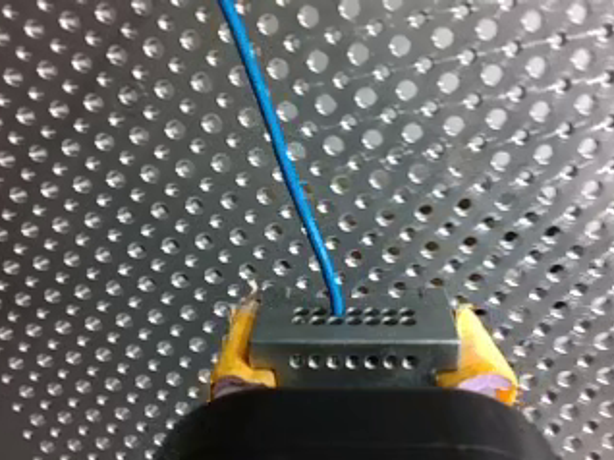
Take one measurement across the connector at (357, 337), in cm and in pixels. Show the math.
Real size: about 4.1 cm
Edge pixels: (250, 336), (458, 339)
Size in the image = sqrt((458 - 250)^2 + (339 - 336)^2) = 208 px
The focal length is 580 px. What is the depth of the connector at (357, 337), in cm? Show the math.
Depth = focal length * real size / size in the image = 580 * 4.1 / 208 = 11.4 cm
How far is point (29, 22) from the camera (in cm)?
29.3
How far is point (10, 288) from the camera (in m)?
0.342
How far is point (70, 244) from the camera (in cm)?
32.8
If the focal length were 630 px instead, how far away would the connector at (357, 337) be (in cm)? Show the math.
Depth = focal length * real size / size in the image = 630 * 4.1 / 208 = 12.4 cm
